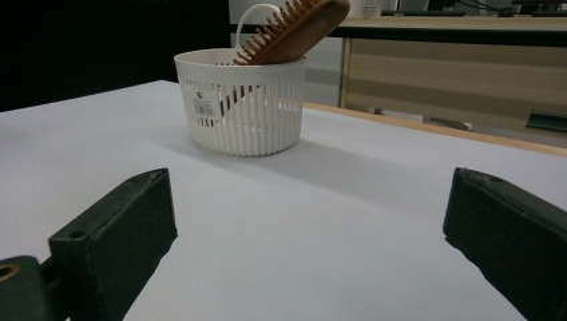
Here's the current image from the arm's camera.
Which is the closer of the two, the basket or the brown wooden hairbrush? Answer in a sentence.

The brown wooden hairbrush is nearer.

